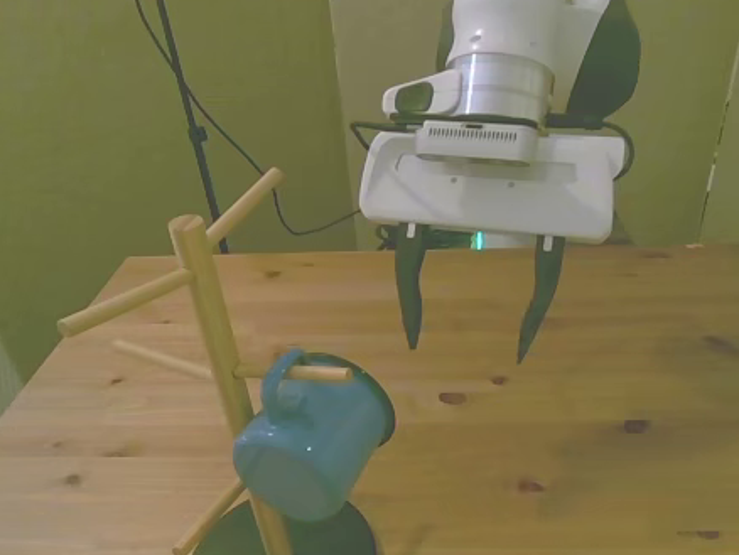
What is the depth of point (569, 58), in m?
0.569
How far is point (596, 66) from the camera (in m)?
0.568
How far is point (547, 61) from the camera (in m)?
0.500
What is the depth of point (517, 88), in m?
0.486
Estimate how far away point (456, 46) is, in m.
0.508
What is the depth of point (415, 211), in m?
0.523
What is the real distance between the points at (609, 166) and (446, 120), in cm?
13.1
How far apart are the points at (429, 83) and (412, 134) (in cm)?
4.0
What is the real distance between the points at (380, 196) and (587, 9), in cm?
25.4
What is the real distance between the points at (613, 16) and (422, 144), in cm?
21.2
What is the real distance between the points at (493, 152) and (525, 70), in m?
0.064
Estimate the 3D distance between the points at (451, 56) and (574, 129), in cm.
11.0
